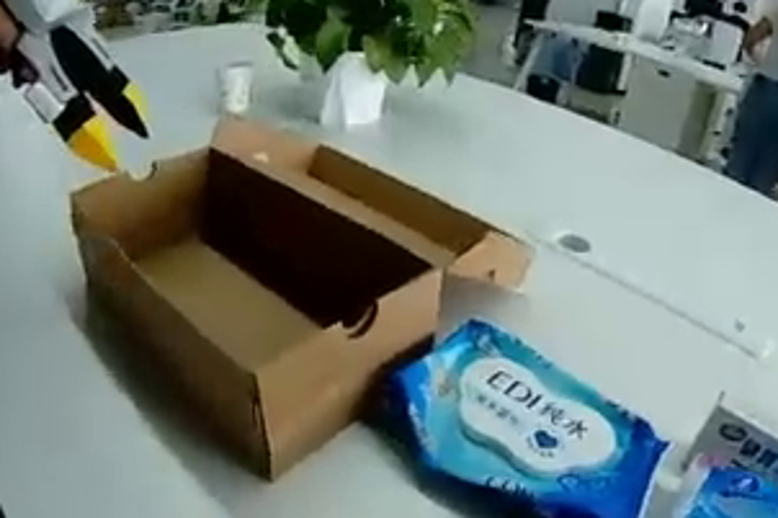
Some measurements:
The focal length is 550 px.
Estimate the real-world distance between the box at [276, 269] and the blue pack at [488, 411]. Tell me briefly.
My estimate is 0.237 m.

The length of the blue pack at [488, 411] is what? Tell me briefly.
Around 0.168 m, longest side.

